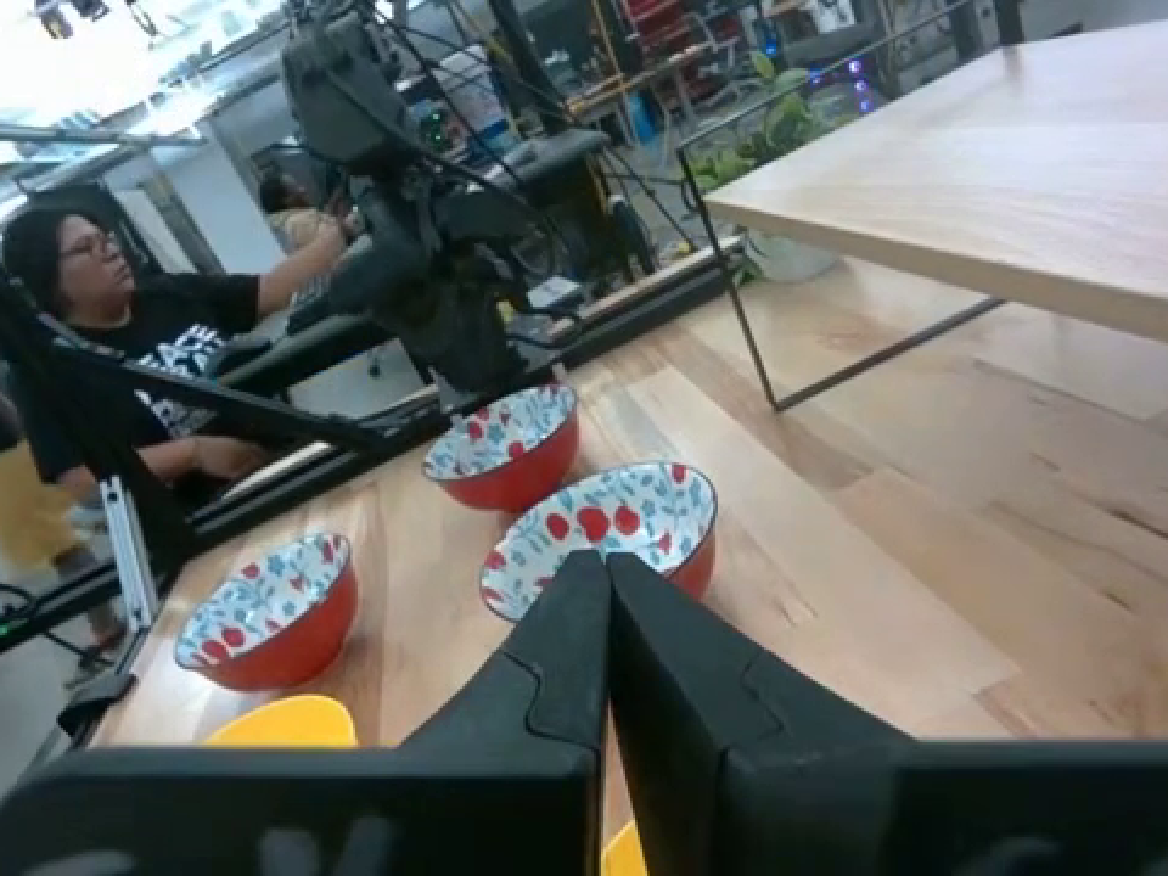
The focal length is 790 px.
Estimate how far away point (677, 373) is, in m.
0.639
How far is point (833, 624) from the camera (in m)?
0.338
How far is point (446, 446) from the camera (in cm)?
59.1
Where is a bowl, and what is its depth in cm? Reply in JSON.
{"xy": [288, 585], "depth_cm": 53.1}
